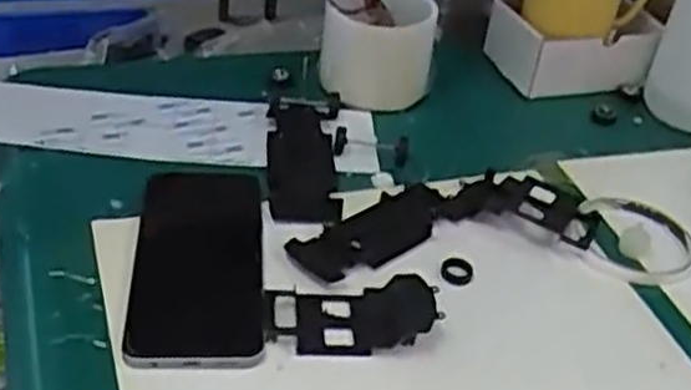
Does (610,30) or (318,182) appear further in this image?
(610,30)

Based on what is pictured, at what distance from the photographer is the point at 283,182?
2.003 feet

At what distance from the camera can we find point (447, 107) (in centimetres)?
70.5

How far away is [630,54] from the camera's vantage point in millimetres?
751

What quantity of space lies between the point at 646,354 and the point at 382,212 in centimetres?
18.6

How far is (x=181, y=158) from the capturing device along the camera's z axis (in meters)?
0.62

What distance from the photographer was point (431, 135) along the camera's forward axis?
0.67 m

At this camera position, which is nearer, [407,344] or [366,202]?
[407,344]

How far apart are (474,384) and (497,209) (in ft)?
0.49

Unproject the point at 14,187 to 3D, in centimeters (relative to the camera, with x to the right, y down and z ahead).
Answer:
(-22.3, -0.5, 60.9)

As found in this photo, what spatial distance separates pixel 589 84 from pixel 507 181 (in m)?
0.18

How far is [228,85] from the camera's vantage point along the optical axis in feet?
2.25

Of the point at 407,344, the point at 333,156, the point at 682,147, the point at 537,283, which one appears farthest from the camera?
the point at 682,147

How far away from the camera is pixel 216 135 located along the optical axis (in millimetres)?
651

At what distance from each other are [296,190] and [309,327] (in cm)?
12.5

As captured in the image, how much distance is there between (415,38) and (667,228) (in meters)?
0.23

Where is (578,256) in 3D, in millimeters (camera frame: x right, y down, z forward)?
(151, 40, 581)

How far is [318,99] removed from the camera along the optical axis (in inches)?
27.22

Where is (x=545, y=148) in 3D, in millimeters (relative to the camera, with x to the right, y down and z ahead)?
(156, -36, 696)

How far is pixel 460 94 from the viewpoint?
2.389ft

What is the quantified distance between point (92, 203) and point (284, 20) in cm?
58.0

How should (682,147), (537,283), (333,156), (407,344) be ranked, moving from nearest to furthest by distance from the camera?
1. (407,344)
2. (537,283)
3. (333,156)
4. (682,147)

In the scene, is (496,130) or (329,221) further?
(496,130)
